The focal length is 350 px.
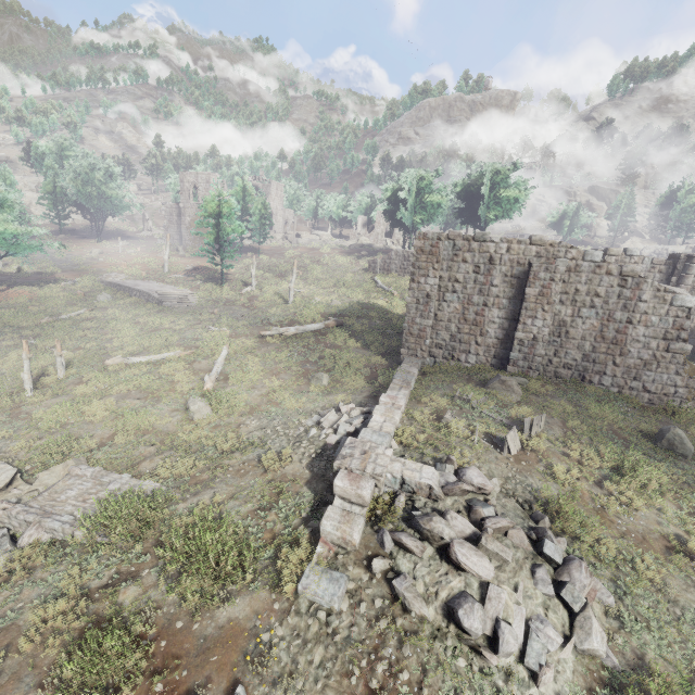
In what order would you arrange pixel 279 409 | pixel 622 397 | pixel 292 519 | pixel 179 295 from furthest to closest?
pixel 179 295 → pixel 622 397 → pixel 279 409 → pixel 292 519

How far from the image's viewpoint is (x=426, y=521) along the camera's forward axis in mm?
7328

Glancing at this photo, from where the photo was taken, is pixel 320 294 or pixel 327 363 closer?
pixel 327 363

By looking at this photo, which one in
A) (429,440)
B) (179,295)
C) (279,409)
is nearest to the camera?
(429,440)

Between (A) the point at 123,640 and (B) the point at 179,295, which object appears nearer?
(A) the point at 123,640

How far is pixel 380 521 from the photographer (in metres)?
7.96

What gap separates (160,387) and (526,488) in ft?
47.0

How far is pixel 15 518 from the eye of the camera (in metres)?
8.29

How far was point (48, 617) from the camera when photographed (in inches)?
247

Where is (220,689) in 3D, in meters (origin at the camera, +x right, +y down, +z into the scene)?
(-1.98, 5.34, 5.44)

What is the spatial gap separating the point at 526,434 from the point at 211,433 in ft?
35.0

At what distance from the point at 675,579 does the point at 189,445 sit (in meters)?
13.4

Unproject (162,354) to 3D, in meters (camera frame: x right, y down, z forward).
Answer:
(-9.57, 0.36, 17.95)

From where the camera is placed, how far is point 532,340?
15531 mm

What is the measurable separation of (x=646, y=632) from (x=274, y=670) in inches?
281

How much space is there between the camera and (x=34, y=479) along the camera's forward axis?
10.5 metres

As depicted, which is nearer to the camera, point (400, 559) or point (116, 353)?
point (400, 559)

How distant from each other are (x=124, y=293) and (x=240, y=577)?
112 feet

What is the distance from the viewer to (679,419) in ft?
46.5

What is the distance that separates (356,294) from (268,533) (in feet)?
82.5

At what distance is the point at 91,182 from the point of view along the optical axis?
184 ft

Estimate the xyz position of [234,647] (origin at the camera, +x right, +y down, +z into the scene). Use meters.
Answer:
(-1.93, 5.11, 5.91)

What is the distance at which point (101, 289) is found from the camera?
35094 millimetres
